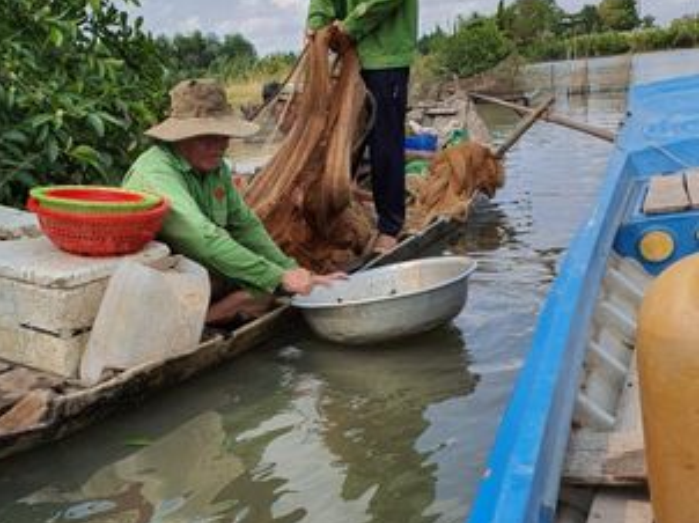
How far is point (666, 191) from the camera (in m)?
4.551
